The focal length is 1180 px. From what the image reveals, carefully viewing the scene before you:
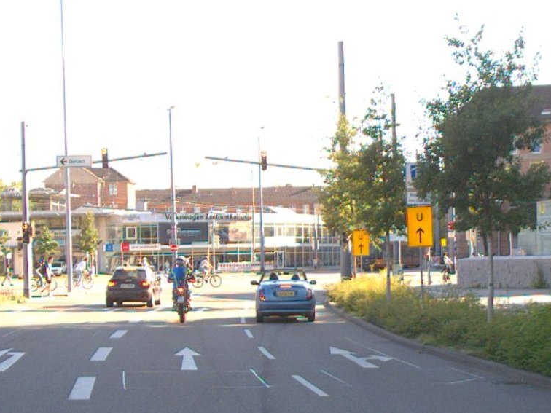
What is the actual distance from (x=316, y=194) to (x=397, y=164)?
13.4 m

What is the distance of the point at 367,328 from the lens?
29.4 m

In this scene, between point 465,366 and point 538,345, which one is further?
point 465,366

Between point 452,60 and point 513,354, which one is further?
point 452,60

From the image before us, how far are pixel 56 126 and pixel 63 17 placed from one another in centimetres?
965

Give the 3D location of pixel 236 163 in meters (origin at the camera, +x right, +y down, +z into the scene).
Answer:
(-1.70, -1.80, 52.16)

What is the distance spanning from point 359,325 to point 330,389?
49.9ft

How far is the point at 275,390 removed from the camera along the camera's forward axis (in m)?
15.1

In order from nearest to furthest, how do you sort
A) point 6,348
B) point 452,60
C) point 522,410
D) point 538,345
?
point 522,410, point 538,345, point 452,60, point 6,348

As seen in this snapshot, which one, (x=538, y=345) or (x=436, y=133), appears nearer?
(x=538, y=345)

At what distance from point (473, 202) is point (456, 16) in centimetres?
324

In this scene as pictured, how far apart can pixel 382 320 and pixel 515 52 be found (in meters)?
9.78

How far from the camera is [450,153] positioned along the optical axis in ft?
65.0

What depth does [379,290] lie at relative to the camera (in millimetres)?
35385

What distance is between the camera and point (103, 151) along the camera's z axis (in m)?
51.1

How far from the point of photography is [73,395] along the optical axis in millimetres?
14601

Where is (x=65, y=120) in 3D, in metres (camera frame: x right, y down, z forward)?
(-10.29, -4.00, 58.54)

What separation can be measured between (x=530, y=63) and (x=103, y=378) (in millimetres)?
9279

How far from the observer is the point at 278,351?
21.9 meters

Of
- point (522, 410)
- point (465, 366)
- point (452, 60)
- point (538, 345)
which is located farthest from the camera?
point (452, 60)

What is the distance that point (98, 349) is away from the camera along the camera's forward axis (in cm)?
2246

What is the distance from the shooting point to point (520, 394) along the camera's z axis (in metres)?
14.3

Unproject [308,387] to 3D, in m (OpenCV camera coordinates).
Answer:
(0.44, 2.26, 15.37)
